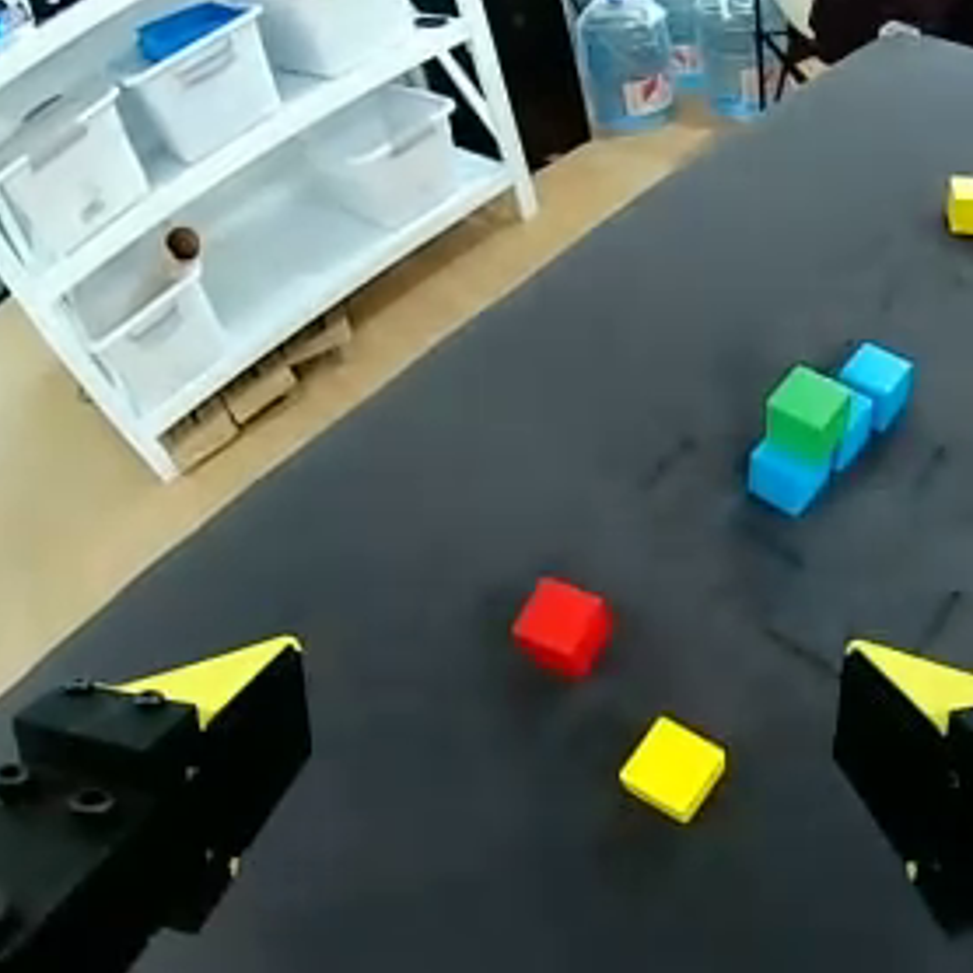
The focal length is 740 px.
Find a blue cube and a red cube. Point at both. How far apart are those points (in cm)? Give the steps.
Blue cube: at (873, 369), depth ≈ 36.4 cm
Red cube: at (561, 628), depth ≈ 30.3 cm
Offset in the image plane ≈ 19.7 cm
Depth offset = 36.4 − 30.3 = 6.1 cm
Straight-line distance = √(offset in the image plane² + depth offset²) = √(19.7² + 6.1²) = 20.6 cm
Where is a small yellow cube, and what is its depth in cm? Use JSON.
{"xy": [670, 771], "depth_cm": 25.1}
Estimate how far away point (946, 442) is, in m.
0.358
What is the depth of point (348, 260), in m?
1.649
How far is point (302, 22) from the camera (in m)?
1.297
